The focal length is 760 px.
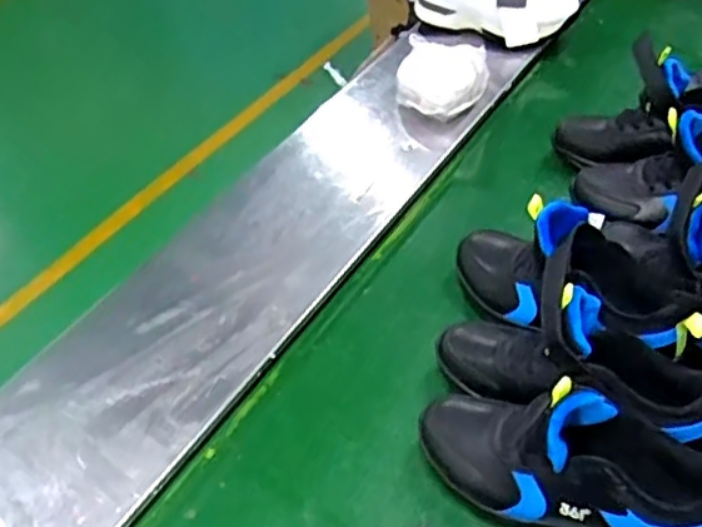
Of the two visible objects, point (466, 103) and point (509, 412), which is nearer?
point (509, 412)

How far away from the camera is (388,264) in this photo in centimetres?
100.2

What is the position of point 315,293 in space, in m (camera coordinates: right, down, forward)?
(-0.042, 0.037, 0.924)

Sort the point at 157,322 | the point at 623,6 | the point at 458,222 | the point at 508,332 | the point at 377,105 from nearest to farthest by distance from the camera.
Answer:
the point at 508,332, the point at 157,322, the point at 458,222, the point at 377,105, the point at 623,6

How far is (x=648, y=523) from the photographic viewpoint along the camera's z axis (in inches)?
23.95

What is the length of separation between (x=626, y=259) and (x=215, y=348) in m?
0.466

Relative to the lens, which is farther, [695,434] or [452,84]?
[452,84]

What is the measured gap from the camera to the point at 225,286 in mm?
958

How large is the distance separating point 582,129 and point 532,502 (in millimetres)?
593

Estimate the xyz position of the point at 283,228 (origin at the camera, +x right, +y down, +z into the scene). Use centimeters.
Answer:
(-9.1, -4.8, 104.0)

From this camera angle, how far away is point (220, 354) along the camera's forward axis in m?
0.872

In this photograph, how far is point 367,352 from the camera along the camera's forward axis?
0.888 meters

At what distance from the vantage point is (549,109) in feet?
4.384

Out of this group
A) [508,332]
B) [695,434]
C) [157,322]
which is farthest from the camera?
[157,322]

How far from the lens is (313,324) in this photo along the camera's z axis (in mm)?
934

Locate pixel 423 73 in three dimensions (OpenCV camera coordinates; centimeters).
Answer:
(11.6, -30.2, 121.1)

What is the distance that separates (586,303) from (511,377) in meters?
0.105

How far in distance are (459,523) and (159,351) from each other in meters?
0.393

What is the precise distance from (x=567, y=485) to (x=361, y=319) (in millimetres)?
361

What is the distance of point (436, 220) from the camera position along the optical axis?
1.052 meters

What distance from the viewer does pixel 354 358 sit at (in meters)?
0.881

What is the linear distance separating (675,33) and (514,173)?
539 millimetres
